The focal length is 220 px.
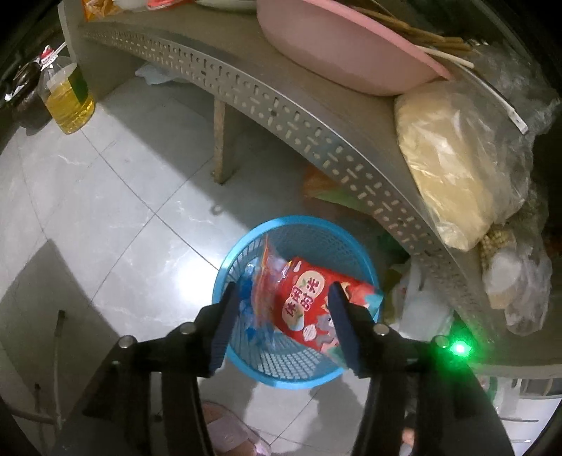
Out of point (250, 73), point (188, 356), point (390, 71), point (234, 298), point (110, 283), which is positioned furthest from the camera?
point (110, 283)

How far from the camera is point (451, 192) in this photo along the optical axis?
0.528 ft

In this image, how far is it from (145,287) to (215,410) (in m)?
0.346

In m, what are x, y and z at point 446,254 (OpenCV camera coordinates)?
(0.180, 0.020, 0.184)

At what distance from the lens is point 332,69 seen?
0.528 feet

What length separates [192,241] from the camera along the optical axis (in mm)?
473

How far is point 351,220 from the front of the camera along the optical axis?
22.61 inches

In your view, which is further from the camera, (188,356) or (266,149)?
(266,149)

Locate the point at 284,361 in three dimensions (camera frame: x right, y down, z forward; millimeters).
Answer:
(6, 220, 334)

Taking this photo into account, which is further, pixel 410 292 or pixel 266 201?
pixel 266 201

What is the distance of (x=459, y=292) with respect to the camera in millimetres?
209

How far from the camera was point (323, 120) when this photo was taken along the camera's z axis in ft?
0.547

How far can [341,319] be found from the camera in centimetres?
9.8

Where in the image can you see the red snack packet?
(308,302)

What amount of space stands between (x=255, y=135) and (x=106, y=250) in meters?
0.508

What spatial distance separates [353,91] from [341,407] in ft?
2.414

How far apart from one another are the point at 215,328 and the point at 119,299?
0.493 meters

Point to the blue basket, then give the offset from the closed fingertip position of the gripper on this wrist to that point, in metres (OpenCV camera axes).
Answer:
(245,242), offset (-0.048, -0.026, 0.160)

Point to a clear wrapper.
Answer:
(262, 280)

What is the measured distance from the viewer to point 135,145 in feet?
1.550
